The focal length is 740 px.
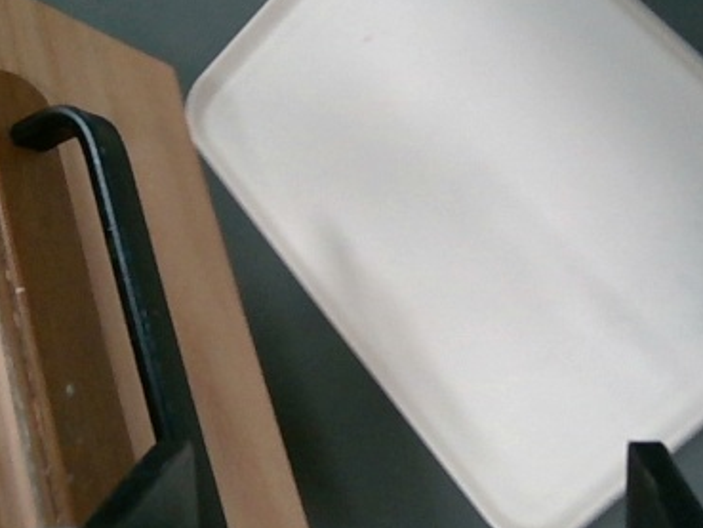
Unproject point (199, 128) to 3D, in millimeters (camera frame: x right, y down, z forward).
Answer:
(-108, -98, 538)

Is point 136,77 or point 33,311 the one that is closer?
point 33,311

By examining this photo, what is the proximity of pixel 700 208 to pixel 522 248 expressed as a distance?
10.6 cm

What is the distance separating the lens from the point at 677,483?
0.12m

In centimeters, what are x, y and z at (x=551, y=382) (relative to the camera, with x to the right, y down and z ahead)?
(11.9, 7.0, 43.1)

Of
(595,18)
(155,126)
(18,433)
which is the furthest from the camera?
(595,18)

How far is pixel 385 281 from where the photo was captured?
1.565 feet

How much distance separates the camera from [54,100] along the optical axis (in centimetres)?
26.8

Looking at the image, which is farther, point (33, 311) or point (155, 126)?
point (155, 126)

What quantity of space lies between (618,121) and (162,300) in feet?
0.98

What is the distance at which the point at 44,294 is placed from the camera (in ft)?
0.73

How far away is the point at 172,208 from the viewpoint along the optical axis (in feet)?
0.99

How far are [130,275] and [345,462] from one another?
0.958ft

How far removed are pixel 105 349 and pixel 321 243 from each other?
0.893 feet

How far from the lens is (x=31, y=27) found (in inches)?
10.86

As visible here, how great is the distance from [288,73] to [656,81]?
24.6 centimetres

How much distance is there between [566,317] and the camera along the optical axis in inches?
16.86

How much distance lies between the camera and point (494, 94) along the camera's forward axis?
45.0 cm

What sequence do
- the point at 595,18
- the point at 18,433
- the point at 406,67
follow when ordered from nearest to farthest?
the point at 18,433 → the point at 595,18 → the point at 406,67

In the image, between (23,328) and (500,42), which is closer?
(23,328)

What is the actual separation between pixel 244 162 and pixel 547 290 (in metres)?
0.23

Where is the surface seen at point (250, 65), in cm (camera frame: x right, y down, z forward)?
(-7.1, -14.1, 52.3)

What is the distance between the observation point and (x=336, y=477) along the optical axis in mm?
487
